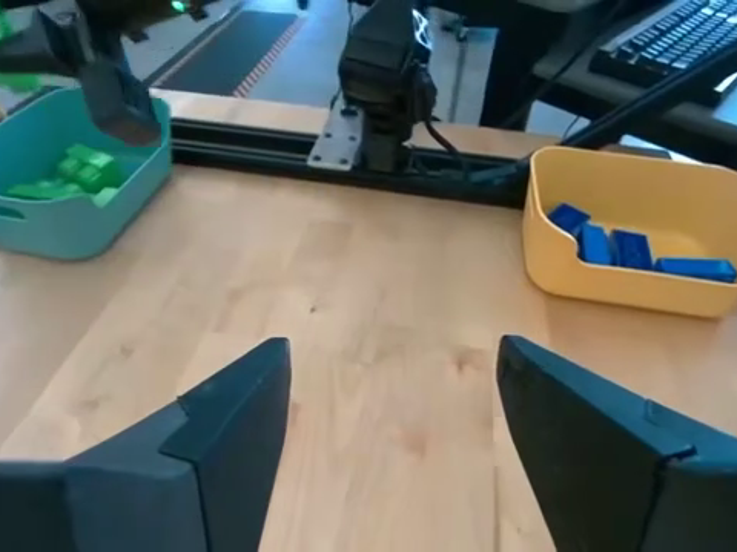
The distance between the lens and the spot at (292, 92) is 265.3 centimetres.
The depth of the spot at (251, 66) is 283.3 centimetres.
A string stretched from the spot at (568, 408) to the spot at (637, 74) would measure 67.1 centimetres.
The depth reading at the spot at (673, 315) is 44.3 centimetres.
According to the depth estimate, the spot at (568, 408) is 7.9 centimetres from the camera.
